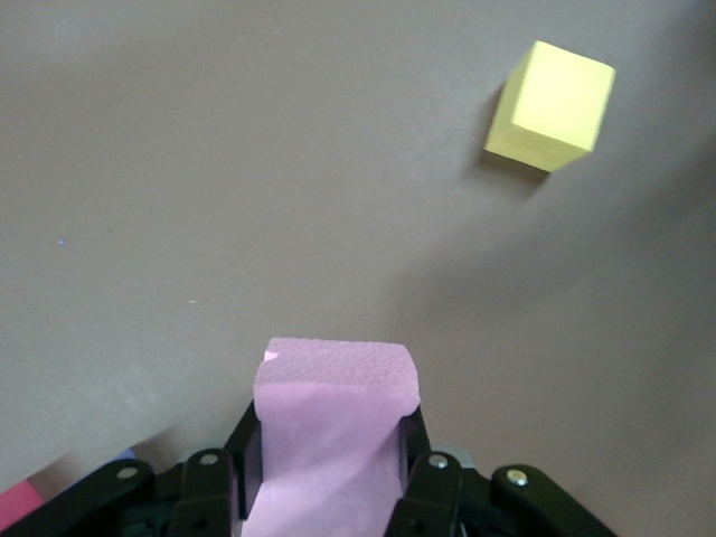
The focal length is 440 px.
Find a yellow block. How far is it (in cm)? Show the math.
Location: (555, 94)
Endpoints: (502, 92), (600, 124)
Size in the image = √((600 − 502)² + (124 − 92)²) = 103 px
Physical size ≈ 7.6 cm
Depth = focal length × physical size / size in the image = 440 × 7.6 / 103 = 32.5 cm
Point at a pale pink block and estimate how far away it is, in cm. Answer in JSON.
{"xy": [331, 399], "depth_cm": 13.9}
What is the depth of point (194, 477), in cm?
10.7
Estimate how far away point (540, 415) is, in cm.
35.3
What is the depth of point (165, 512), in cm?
10.4
